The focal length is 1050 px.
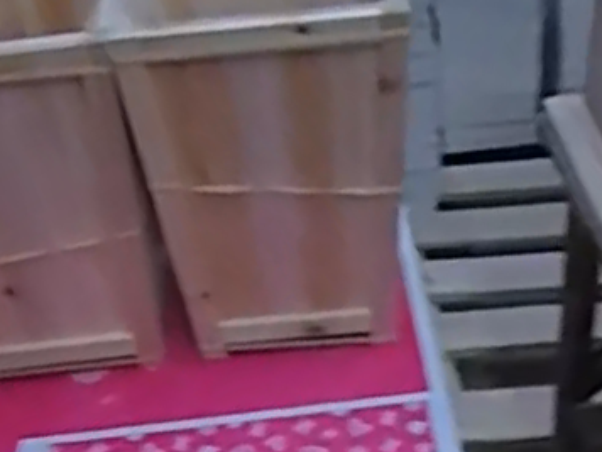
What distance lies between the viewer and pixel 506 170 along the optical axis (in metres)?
1.836

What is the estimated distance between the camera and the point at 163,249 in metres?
1.010

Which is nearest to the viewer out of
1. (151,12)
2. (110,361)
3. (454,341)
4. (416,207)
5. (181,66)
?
(181,66)

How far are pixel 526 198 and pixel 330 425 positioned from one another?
915 mm

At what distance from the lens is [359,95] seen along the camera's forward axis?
88.4 centimetres

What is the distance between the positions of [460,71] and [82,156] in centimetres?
99.8

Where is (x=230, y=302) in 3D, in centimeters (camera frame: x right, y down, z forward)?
(-6.9, 7.5, 103.4)

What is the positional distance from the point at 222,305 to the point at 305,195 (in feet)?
0.496

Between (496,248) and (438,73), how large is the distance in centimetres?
31.1

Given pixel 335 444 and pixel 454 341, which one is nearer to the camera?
pixel 335 444

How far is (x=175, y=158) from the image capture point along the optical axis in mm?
925

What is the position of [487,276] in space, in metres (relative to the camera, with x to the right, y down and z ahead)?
(0.303, 0.082, 1.691)

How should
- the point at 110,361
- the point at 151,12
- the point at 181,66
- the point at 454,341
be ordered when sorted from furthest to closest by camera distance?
the point at 454,341 → the point at 110,361 → the point at 151,12 → the point at 181,66

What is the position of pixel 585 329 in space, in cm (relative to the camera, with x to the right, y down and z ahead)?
(29.6, 10.7, 108.0)

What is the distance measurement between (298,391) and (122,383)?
181 millimetres

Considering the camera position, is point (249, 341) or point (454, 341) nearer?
point (249, 341)

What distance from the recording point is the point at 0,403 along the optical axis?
106.7 cm

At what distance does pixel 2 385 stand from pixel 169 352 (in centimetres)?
17.8

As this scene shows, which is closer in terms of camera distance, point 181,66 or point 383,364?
point 181,66

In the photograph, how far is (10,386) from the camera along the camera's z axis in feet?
3.542

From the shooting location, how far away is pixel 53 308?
104.6 centimetres

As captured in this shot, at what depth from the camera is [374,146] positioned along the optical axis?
36.32 inches

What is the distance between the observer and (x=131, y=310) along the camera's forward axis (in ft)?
3.438
